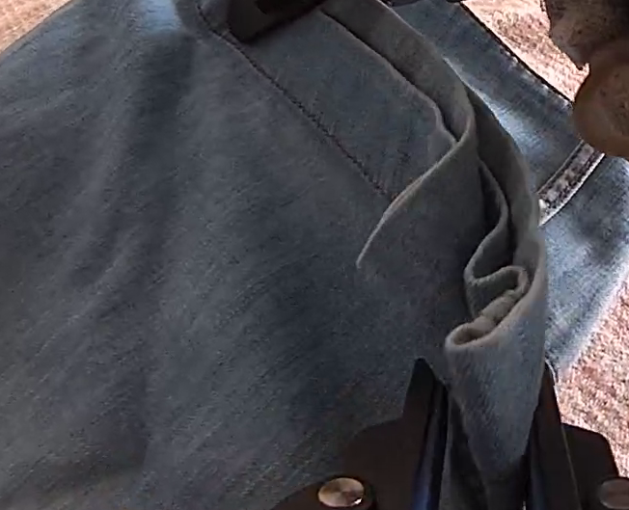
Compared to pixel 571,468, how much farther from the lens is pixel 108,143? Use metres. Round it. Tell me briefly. by 0.10 metres
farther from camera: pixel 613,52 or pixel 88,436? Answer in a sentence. Pixel 88,436 lies farther out.
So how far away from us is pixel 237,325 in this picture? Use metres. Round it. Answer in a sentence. It's 0.15 metres away.
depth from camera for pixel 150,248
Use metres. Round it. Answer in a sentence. It's roughly 0.16 metres from the lens.
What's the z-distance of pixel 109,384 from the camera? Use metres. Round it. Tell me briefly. Close to 0.15 metres.
